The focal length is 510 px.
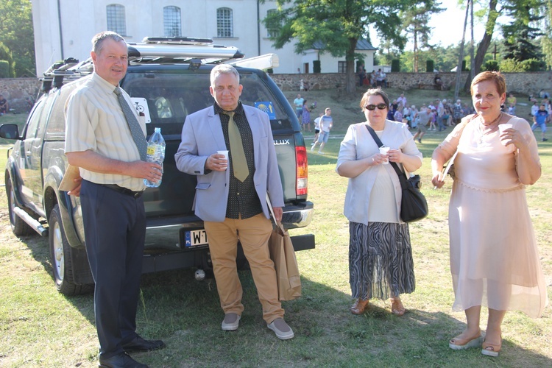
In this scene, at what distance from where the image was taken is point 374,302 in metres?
4.53

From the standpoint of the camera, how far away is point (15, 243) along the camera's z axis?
21.7 feet

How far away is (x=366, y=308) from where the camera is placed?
14.2 feet

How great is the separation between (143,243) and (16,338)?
1.34 metres

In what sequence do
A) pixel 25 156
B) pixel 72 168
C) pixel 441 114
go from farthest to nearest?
pixel 441 114 > pixel 25 156 > pixel 72 168

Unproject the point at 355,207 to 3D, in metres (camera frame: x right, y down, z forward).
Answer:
(0.64, 0.19, 4.13)

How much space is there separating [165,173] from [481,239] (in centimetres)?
235

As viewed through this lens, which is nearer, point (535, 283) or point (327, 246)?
point (535, 283)

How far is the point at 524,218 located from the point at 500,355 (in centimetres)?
95

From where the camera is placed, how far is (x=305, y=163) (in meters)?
4.38

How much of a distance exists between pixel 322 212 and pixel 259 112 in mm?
4267

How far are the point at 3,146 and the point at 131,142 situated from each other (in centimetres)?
2184

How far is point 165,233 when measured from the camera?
3.86 meters

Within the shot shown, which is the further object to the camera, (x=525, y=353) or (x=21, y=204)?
(x=21, y=204)

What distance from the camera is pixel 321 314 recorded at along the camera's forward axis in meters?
4.27

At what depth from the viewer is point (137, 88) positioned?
13.7 feet

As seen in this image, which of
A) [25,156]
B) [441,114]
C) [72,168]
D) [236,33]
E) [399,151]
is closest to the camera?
[72,168]

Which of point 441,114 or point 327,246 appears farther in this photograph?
point 441,114

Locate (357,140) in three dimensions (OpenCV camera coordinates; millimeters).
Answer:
(660, -355, 4152)

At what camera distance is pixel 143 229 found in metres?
3.42

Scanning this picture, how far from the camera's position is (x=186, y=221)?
3949 millimetres

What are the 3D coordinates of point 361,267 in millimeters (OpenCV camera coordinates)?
(687, 675, 4137)

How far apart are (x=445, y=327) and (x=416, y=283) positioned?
96 cm
